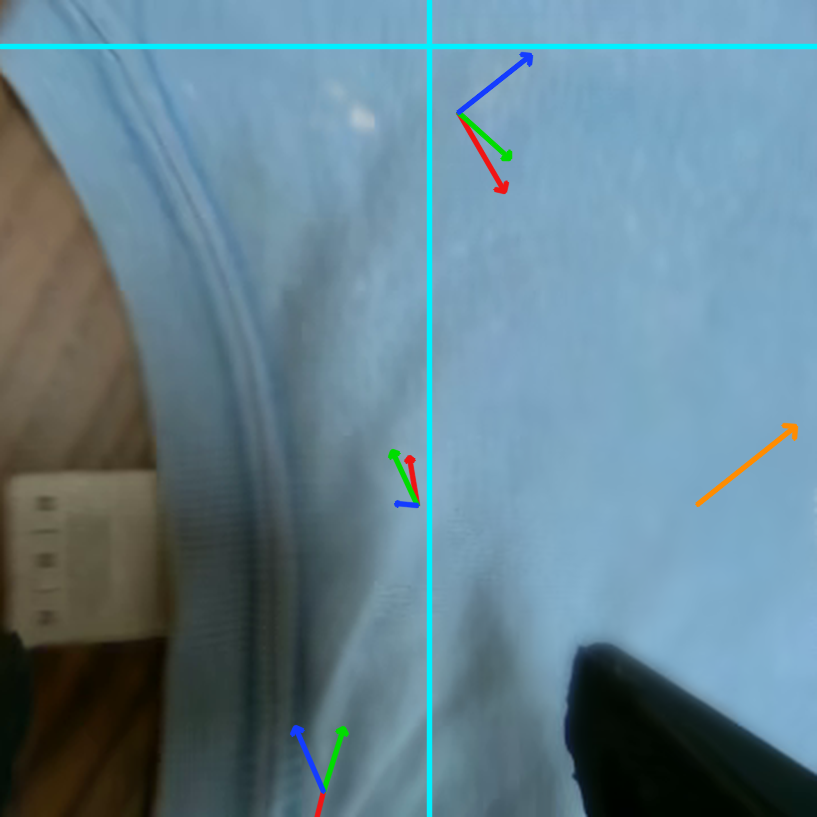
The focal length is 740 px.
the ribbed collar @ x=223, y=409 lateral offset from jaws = left by 1.3cm
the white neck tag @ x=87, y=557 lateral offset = left by 3.5cm
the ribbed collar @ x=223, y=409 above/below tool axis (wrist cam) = up by 1.6cm
